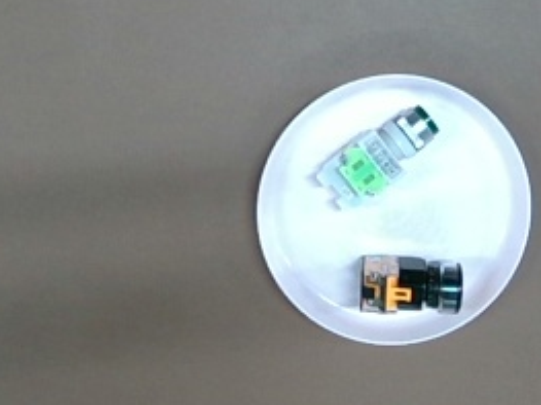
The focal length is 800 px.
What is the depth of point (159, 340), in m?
0.562
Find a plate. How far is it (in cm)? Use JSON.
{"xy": [457, 206], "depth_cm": 54.6}
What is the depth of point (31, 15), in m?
0.532
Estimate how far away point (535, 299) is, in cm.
55.8
